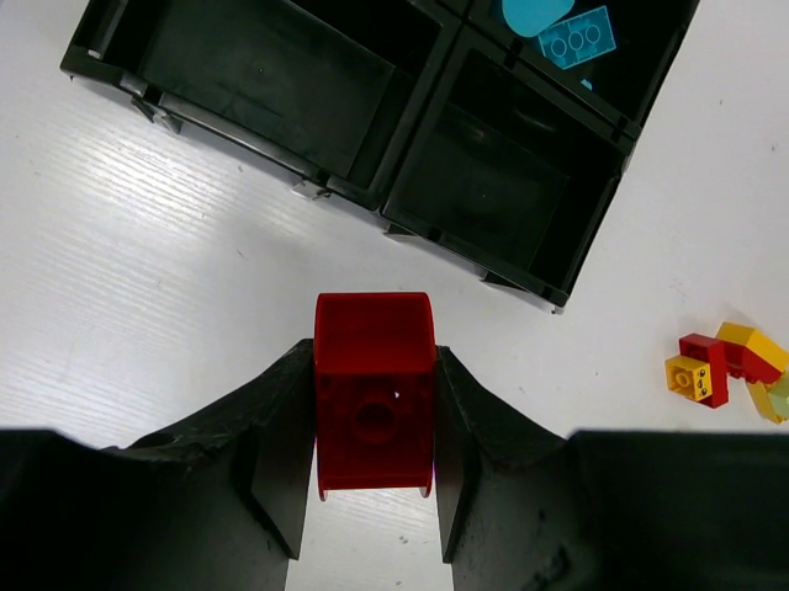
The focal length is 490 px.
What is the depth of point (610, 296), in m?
0.429
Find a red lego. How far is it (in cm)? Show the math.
Pixel: (374, 337)
Endpoints: (373, 293), (379, 486)
Apparent size = sqrt((379 - 373)^2 + (486 - 293)^2) = 193 px
Real size: about 5.6 cm
Depth = focal length * real size / apparent size = 490 * 5.6 / 193 = 14.2 cm
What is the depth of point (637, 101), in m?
0.360
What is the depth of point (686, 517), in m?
0.030
